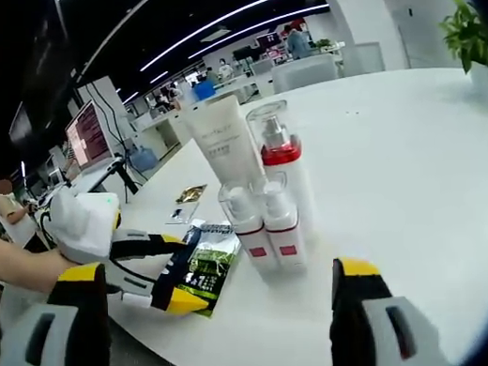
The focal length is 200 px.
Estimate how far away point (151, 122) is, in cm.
333.9
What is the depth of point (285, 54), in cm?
353.2
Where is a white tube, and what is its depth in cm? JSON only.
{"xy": [217, 127], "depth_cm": 18.4}
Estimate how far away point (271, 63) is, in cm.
276.4
